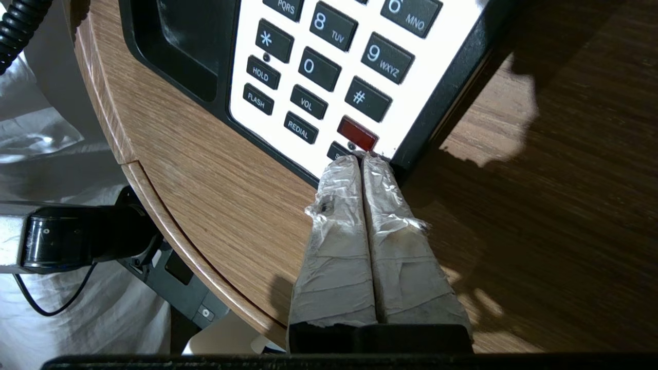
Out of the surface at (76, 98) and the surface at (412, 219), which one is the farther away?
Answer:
The surface at (76, 98) sits farther back.
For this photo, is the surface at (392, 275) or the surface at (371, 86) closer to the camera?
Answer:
That would be the surface at (392, 275).
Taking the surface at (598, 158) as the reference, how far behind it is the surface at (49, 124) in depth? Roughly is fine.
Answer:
Around 334 mm deeper.
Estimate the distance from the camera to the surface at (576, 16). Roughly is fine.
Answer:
It's 103 mm away.
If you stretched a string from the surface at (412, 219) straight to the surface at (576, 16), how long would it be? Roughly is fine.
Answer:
That's roughly 86 mm.
